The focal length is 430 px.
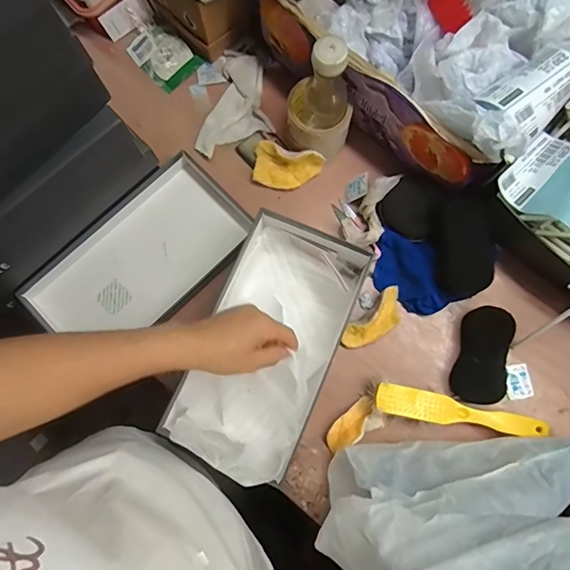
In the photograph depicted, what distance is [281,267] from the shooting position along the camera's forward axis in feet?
1.983

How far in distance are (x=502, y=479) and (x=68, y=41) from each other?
612mm

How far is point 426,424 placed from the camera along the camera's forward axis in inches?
22.37

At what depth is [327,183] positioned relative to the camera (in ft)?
2.112

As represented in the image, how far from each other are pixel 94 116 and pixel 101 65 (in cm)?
27.2

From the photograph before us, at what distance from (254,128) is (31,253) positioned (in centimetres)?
35.6

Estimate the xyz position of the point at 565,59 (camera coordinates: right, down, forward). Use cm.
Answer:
(30.3, -24.3, 46.4)

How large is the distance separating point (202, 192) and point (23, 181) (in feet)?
0.794

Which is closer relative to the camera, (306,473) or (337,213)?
(306,473)

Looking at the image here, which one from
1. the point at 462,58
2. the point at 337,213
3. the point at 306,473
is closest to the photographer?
the point at 462,58

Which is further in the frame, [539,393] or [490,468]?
[539,393]

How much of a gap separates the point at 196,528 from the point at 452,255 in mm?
446

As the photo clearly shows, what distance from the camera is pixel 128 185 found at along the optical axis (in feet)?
1.908

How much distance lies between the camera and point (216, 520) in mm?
385

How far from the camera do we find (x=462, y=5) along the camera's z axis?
539mm

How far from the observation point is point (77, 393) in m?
0.377

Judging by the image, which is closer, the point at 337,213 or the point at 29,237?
the point at 29,237

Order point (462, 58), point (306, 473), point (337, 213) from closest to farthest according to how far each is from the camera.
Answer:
point (462, 58)
point (306, 473)
point (337, 213)

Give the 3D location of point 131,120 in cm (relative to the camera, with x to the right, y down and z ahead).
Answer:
(-22.6, -24.2, 63.5)

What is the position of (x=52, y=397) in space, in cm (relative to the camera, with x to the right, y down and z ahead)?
(-19.6, 9.5, 36.3)

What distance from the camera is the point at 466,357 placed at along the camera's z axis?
58.1cm

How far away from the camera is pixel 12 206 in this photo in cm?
45.2

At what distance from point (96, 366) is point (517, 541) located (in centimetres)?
35.1
